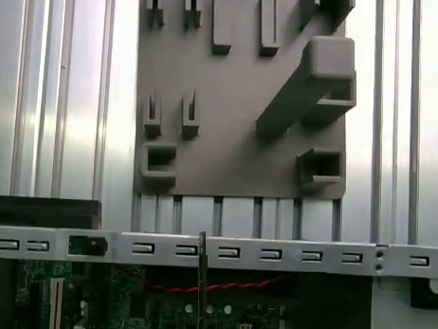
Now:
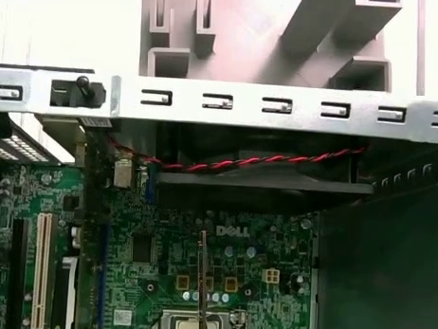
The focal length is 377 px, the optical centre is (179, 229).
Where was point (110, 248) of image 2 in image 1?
[111, 306]
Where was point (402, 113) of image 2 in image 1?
[319, 254]
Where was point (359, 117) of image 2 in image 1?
[288, 258]
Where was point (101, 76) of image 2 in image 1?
[104, 230]
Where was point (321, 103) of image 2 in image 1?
[261, 250]
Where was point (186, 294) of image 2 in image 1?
out of view
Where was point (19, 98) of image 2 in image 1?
[46, 249]
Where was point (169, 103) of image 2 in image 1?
[152, 252]
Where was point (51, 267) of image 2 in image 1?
[63, 324]
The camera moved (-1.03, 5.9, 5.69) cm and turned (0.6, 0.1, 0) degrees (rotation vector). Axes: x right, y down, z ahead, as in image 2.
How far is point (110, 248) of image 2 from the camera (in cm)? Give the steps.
Match in image 1: (111, 306)
Lens distortion: small
Corrected for the turn = (111, 306) rotated by (-0.6, -0.1, 0) degrees = (110, 310)
Shift in y = 310 − 248 = 62 px
Pixels from centre = 310 − 229 = 81 px
Depth = (focal length × move down − pixels from centre × move ahead) ÷ shift = (377 × 5.9 − 81 × 5.69) ÷ 62 = (2224.3 − 460.89) ÷ 62 = 1763.41 ÷ 62 = 28.4 cm
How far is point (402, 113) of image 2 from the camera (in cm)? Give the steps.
Match in image 1: (319, 254)
Lens distortion: small
Corrected for the turn = (319, 254) rotated by (-0.6, -0.1, 0) degrees = (318, 258)
Shift in y = 258 − 113 = 145 px
Pixels from centre = 258 − 229 = 29 px
Depth = (focal length × move down − pixels from centre × move ahead) ÷ shift = (377 × 5.9 − 29 × 5.69) ÷ 145 = (2224.3 − 165.01) ÷ 145 = 2059.29 ÷ 145 = 14.2 cm
